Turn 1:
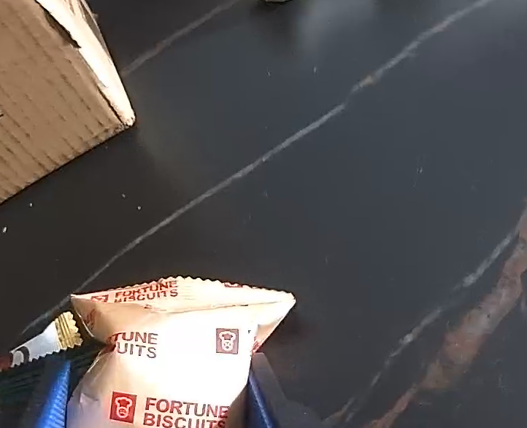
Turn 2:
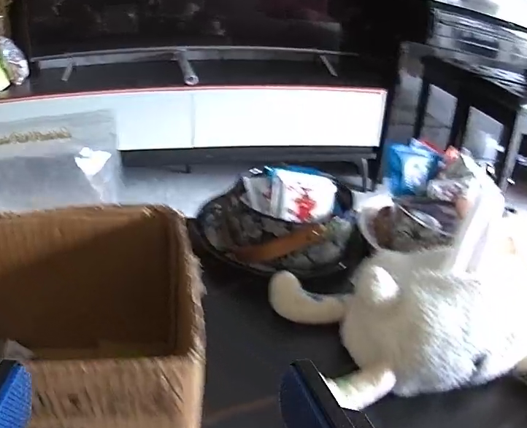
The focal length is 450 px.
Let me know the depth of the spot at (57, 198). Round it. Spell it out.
Eighteen inches.
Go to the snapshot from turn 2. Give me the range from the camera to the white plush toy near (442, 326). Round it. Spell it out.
Fourteen inches.
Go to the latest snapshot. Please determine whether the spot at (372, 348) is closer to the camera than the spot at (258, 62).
Yes.
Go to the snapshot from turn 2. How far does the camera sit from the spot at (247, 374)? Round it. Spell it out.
Fifteen inches.
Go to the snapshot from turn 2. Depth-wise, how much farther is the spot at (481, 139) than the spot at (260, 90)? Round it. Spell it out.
Sixteen inches.
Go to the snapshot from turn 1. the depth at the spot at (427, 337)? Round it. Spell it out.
Five inches.
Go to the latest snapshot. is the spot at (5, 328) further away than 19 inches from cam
No.
